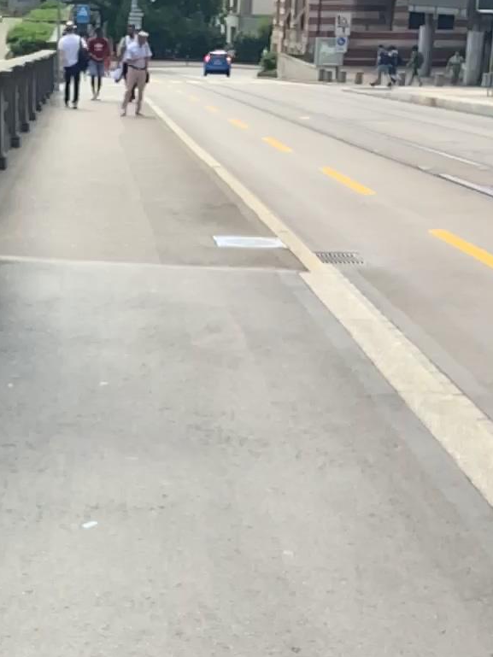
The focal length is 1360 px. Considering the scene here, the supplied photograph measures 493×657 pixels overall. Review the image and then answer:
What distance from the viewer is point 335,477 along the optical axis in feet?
15.2

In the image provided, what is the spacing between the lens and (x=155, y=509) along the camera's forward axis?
13.9 ft

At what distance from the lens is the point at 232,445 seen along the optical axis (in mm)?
4856

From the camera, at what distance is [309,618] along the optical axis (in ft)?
11.8

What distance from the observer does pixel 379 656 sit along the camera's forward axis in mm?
3431
